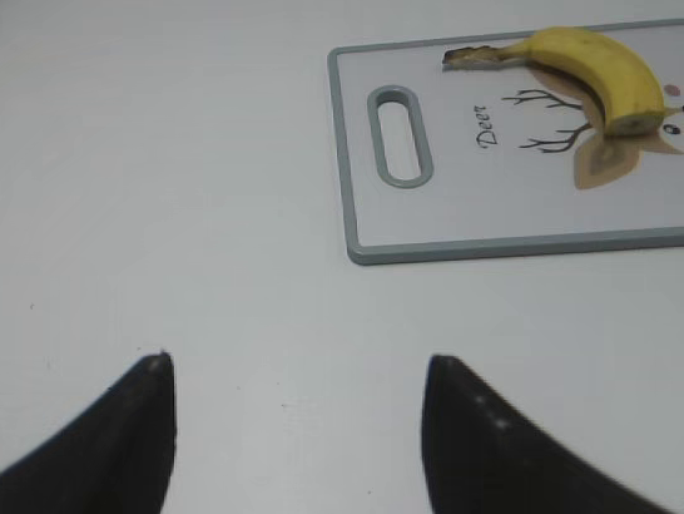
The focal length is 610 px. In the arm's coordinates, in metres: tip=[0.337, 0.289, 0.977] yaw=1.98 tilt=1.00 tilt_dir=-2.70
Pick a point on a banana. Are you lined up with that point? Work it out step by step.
Banana: at (601, 62)
Spot straight below the gripper: below the image
Error right in the image: about 0.218 m
Error up in the image: about 0.332 m
Image right, in the arm's axes = (cos(yaw), sin(yaw)) = (cos(1.98), sin(1.98)) = (-0.398, 0.917)
Image up, in the arm's axes = (-sin(yaw), cos(yaw)) = (-0.917, -0.398)
Move = error right * image right + error up * image up = 0.218 * (-0.398, 0.917) + 0.332 * (-0.917, -0.398) = (-0.391, 0.068) m
Target = tip + move = (0.337, 0.289) + (-0.391, 0.068) = (-0.054, 0.357) m
Distance to move = sqrt((-0.391)^2 + 0.068^2) = 0.397 m
Lined up (within 0.02 m)? 0.397 >= 0.02, so no
